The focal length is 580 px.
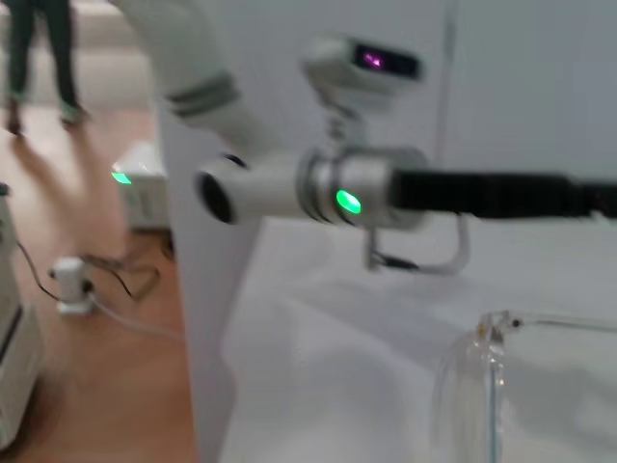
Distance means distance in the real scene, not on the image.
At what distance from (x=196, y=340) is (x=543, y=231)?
0.527 metres

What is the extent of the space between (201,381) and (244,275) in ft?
0.687

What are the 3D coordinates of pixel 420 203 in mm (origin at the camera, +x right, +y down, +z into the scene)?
(69, -21, 379)

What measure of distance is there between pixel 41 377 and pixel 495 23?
3.911ft

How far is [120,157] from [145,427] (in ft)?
5.105

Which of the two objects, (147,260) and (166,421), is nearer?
(166,421)

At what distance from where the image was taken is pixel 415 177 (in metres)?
0.381

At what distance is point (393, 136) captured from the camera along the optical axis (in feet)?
2.487

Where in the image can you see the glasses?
(493, 385)

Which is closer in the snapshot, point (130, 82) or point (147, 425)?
point (147, 425)

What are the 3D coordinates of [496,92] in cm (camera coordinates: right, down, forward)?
(22.6, -17.7, 72.9)

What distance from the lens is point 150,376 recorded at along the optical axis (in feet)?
4.415

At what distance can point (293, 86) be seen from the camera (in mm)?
731

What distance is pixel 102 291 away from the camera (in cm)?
163.1

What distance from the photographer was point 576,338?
0.518 metres

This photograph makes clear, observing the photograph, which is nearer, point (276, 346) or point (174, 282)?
point (276, 346)

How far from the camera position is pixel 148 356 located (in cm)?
140.4

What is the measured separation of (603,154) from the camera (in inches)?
30.35
